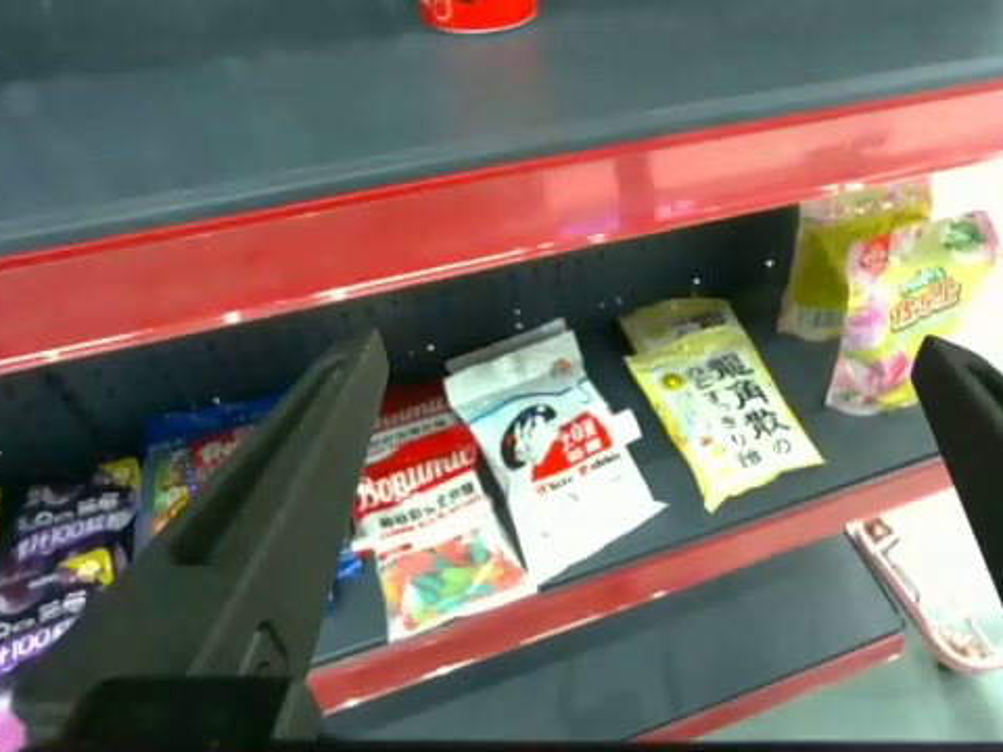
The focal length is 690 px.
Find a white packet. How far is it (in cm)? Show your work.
Location: (527, 400)
Opposite edges: (504, 356), (601, 549)
Apparent size = sqrt((601 - 504)**2 + (549 - 356)**2) = 216 px
Real size ~ 21.2 cm
Distance = focal length * real size / apparent size = 690 * 21.2 / 216 = 67.7 cm
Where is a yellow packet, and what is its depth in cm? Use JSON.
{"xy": [703, 377], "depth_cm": 71.7}
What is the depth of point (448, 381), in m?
0.66
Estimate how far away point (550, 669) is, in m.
0.93
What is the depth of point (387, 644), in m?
0.56
